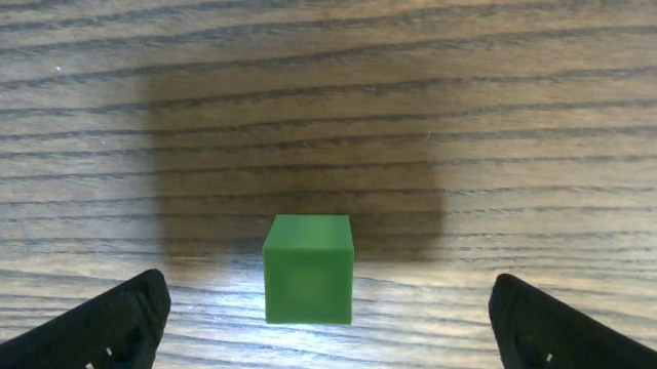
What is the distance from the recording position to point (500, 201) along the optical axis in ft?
0.397

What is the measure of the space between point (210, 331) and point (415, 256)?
8.6 centimetres

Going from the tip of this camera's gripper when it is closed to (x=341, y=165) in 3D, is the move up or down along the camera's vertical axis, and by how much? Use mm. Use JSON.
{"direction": "up", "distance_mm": 38}

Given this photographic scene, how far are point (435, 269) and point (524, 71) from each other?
0.075 metres

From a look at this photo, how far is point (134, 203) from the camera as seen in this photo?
12.1 centimetres

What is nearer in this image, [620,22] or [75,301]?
[620,22]

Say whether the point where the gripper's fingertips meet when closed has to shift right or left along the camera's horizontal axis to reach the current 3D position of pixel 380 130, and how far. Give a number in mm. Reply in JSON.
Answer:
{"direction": "right", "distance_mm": 18}

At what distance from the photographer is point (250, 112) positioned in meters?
0.114

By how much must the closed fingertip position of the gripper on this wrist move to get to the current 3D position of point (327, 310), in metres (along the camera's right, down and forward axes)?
(0.000, 0.006, 0.001)

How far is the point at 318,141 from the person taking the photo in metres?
0.116

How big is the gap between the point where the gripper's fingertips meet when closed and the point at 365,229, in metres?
0.032

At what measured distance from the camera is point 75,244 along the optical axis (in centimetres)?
12.4

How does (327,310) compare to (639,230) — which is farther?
(639,230)

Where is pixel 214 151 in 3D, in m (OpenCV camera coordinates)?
(-0.039, -0.013, 0.116)

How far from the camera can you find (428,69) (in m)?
0.111

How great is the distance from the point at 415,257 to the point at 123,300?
0.308ft

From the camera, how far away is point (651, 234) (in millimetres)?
124

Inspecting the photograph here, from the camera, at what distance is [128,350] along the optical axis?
86mm

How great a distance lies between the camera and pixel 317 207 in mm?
121

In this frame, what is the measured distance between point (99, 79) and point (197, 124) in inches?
1.39

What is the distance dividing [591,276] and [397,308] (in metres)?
0.075

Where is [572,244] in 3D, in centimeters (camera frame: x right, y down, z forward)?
(9.2, 2.1, 12.5)

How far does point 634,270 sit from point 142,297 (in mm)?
170

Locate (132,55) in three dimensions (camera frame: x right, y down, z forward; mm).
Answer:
(-64, -44, 110)
